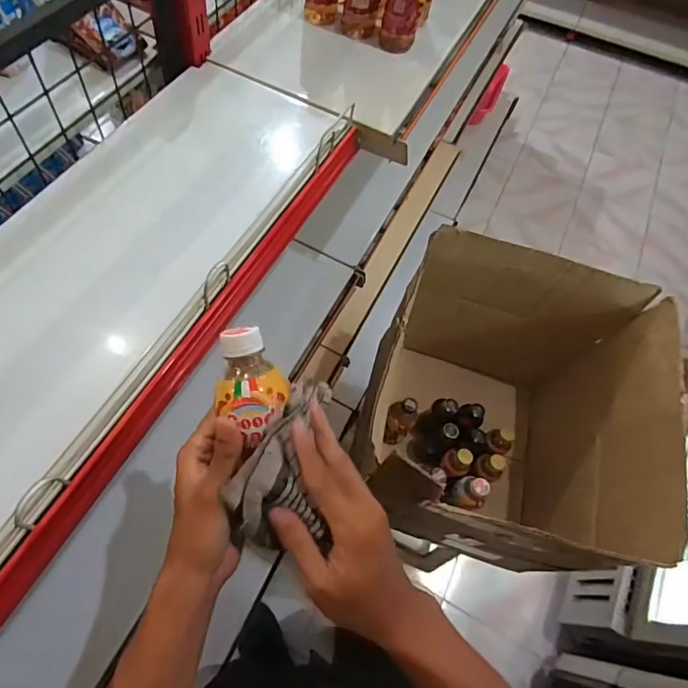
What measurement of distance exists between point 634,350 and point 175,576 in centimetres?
77.2

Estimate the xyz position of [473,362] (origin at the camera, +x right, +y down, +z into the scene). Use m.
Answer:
(0.279, 0.036, 1.104)

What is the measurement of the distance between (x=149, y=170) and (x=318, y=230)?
0.407m

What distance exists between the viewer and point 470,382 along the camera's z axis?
1.131m

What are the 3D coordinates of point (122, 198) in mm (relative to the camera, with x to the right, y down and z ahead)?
(-250, -165, 495)

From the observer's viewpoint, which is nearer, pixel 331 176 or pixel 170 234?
pixel 170 234

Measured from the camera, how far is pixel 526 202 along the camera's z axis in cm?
196.2

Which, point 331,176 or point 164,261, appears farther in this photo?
point 331,176

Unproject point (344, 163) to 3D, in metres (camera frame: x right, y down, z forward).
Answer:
(-0.003, -0.244, 0.621)

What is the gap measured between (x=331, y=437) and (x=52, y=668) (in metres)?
0.514

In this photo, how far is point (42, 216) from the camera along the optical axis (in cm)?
46.8

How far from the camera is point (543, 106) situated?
227.0cm

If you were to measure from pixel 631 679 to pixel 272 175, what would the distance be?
1.303 metres

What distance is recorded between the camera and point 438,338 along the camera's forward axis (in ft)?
3.544

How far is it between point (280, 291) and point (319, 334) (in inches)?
4.48

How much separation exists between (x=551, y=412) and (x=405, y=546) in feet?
1.874

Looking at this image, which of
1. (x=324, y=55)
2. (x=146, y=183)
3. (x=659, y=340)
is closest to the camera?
(x=146, y=183)

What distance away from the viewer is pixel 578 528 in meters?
0.850

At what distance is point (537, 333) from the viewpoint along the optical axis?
1004 millimetres

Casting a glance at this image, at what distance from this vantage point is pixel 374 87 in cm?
65.3

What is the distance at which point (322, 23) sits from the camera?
0.704 metres

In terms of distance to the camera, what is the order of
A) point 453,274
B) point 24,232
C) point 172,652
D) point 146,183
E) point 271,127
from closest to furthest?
point 172,652 < point 24,232 < point 146,183 < point 271,127 < point 453,274

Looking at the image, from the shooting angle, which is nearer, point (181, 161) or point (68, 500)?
point (68, 500)
